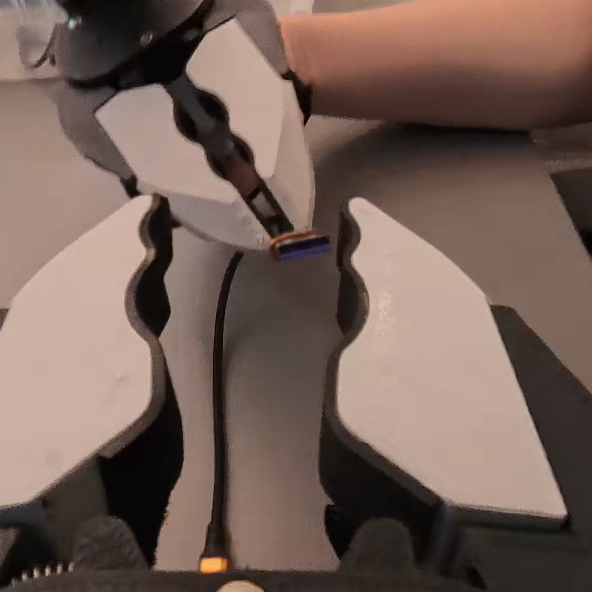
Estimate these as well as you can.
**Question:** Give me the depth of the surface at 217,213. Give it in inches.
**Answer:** It's 6.5 inches away.

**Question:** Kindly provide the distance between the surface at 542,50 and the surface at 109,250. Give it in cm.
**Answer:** Just about 30.7 centimeters.

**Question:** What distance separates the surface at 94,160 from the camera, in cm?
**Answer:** About 18.4 centimeters from the camera.

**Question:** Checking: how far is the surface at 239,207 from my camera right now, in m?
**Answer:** Approximately 0.162 meters.

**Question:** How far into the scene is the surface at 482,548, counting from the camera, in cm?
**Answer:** It's roughly 6.4 centimeters from the lens.

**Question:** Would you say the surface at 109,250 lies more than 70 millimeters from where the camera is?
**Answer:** yep

